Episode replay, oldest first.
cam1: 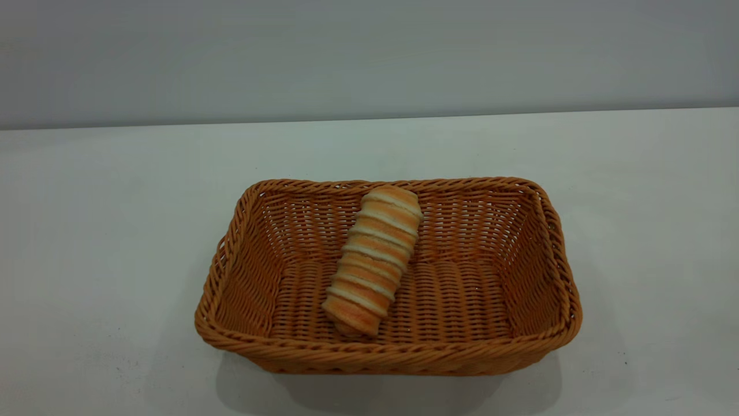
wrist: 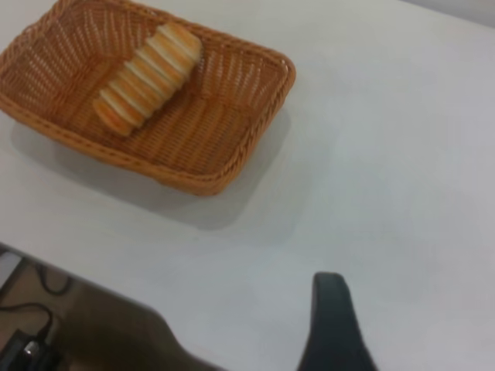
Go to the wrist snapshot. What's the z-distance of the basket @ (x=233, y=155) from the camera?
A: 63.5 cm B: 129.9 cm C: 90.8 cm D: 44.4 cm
D
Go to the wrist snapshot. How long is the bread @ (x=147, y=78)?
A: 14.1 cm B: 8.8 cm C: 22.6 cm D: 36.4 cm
A
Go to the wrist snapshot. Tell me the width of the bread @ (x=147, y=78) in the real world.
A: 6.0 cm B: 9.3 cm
A
